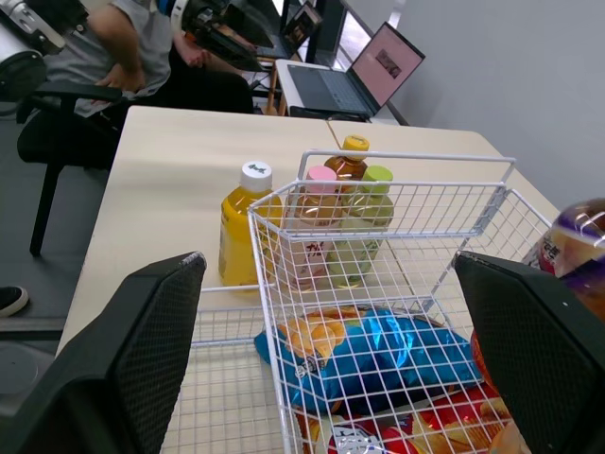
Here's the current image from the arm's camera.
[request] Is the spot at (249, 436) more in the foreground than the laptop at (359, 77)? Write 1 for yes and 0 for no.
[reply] 1
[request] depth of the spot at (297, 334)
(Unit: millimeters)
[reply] The spot at (297, 334) sits about 345 millimeters away.
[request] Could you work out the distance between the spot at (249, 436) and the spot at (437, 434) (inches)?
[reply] I get 6.6 inches.
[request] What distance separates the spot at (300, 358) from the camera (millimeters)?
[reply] Looks like 314 millimeters.
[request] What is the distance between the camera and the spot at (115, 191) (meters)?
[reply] The spot at (115, 191) sits about 0.545 meters away.
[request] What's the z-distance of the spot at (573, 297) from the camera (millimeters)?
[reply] Its depth is about 70 millimeters.
